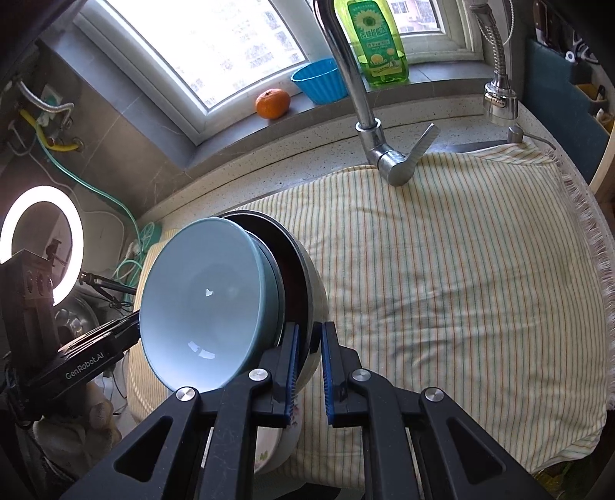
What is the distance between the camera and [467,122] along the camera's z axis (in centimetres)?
32.5

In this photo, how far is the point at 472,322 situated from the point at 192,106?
2.295ft

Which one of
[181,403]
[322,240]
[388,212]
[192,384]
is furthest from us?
[322,240]

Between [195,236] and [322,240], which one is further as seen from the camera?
[322,240]

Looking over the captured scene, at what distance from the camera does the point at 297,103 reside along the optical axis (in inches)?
16.32

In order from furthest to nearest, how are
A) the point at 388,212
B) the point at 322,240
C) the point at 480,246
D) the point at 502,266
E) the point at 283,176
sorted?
the point at 283,176 > the point at 322,240 > the point at 388,212 > the point at 480,246 > the point at 502,266

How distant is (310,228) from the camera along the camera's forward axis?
32.7 cm

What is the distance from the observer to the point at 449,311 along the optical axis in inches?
8.47

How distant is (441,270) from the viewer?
0.233 meters

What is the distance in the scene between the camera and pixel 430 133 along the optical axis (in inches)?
8.77

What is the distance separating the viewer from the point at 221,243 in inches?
5.37

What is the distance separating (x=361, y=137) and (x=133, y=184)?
616 mm

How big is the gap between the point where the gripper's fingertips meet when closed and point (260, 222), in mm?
77

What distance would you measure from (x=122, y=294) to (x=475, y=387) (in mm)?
809

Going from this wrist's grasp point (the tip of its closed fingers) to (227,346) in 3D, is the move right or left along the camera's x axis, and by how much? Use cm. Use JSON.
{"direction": "left", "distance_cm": 4.7}

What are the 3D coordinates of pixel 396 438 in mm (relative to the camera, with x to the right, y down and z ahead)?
(23, 46, 49)

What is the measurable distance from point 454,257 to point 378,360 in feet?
0.463

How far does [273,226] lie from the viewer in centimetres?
14.6

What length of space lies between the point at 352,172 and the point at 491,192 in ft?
0.676

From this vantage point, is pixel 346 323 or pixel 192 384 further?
pixel 346 323

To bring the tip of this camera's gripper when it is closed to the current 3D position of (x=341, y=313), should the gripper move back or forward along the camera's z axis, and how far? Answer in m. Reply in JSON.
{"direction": "forward", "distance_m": 0.134}

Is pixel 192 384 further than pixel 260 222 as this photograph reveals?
No

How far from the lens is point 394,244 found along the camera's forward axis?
10.58 inches

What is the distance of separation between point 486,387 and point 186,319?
10.81 inches

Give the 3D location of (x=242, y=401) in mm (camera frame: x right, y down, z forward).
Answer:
(-21, 42, 65)

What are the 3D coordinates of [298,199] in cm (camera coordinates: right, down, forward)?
(-1.7, -10.6, 36.3)

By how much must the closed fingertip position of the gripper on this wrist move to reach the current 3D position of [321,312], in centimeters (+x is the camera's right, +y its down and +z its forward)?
(0.6, -1.1, 0.3)
